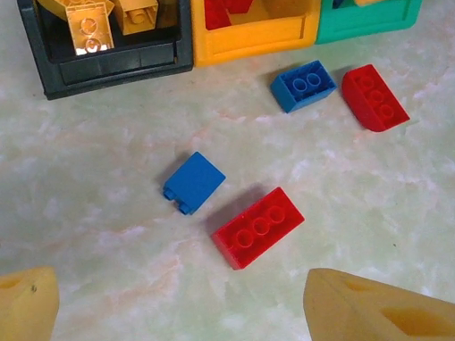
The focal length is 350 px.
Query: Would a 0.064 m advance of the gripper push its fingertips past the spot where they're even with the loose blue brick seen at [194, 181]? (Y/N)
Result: N
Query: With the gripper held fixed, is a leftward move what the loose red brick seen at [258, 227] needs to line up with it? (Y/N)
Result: Y
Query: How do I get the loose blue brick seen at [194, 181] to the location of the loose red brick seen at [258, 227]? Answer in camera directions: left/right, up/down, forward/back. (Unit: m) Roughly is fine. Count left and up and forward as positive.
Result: [-0.05, -0.03, -0.01]
